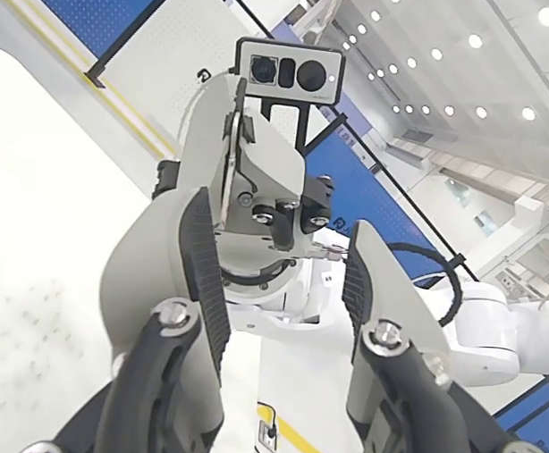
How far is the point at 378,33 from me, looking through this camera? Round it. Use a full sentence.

The point at 378,33 is at a depth of 273 inches.

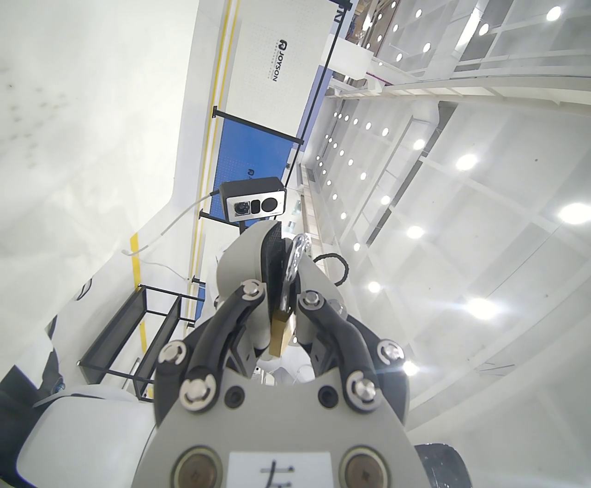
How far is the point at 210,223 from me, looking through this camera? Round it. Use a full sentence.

The point at 210,223 is at a depth of 145 inches.

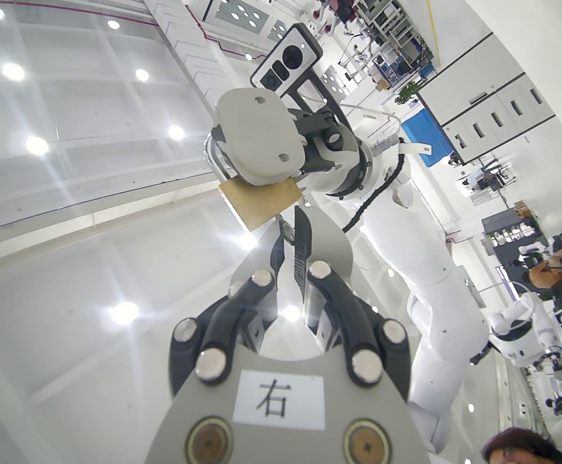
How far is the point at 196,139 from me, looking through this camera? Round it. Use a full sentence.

The point at 196,139 is at a depth of 146 inches.

